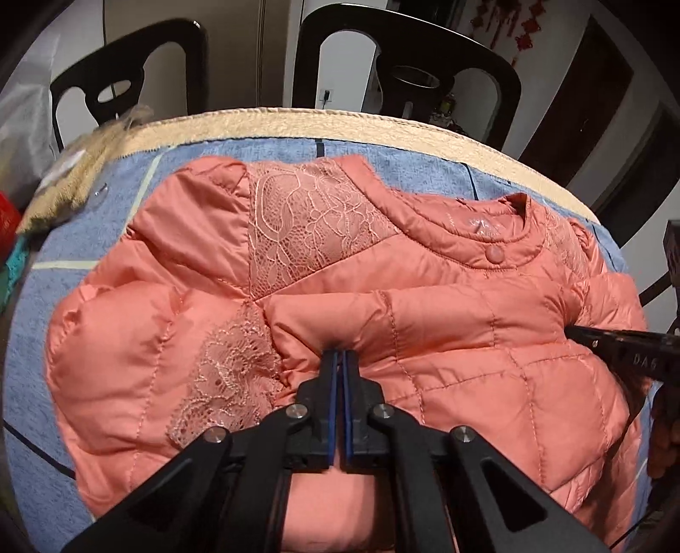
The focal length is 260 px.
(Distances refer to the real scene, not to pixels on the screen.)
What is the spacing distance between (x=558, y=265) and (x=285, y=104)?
81.7 centimetres

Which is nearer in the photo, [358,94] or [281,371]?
[281,371]

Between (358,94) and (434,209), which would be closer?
(434,209)

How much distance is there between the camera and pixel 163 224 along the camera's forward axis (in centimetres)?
10.6

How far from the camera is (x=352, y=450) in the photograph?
0.212ft

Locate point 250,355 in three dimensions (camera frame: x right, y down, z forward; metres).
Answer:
(-0.036, 0.027, 0.103)

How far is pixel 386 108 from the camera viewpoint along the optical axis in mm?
362

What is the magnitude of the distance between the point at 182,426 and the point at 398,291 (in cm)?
11.2

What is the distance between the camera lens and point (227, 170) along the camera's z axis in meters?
0.124

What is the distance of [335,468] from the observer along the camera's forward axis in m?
0.067

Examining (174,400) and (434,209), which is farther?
(434,209)

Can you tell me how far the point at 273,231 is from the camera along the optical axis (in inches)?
4.99

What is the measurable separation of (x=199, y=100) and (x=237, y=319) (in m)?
0.446

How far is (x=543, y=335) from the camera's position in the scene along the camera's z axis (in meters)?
0.128

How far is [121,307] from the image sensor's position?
8.0 centimetres

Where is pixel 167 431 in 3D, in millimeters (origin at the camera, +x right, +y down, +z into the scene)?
(-58, 49, 67)

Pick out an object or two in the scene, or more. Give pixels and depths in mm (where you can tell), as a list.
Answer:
- round table (298, 126): 256 mm
- salmon quilted jacket (446, 340): 121 mm
- blue cloth (85, 238)

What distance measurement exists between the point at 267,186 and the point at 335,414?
119 millimetres
